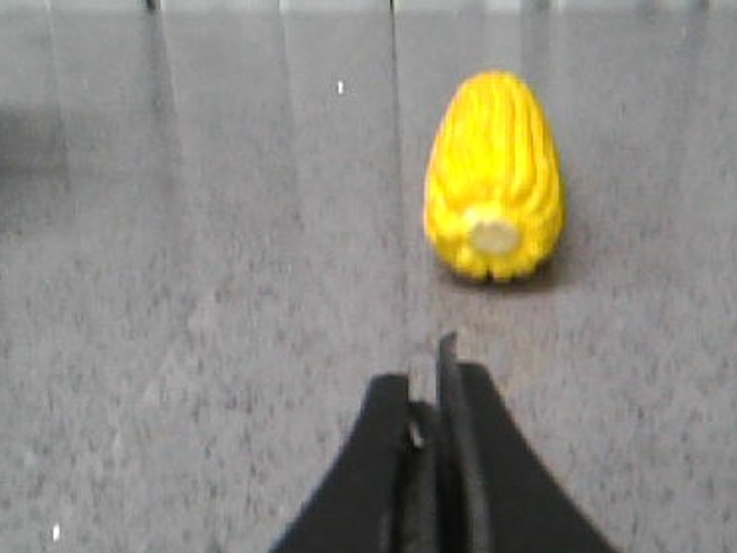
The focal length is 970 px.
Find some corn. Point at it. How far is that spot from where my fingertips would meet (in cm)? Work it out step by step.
Where the fingertips would meet: pixel (438, 444), depth ~ 11.7 cm
Corn: pixel (494, 177), depth ~ 34.2 cm
Ahead = object depth - fingertip depth = 34.2 - 11.7 = 22.5 cm
Right of the fingertips ~ 2.5 cm
Down from the fingertips ~ -3.2 cm
Straight-line distance = sqrt(ahead**2 + right**2 + down**2) = sqrt(22.5**2 + 2.5**2 + (-3.2)**2) = 22.9 cm
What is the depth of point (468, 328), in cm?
33.0
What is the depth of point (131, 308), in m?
0.351
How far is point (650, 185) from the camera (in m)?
0.439
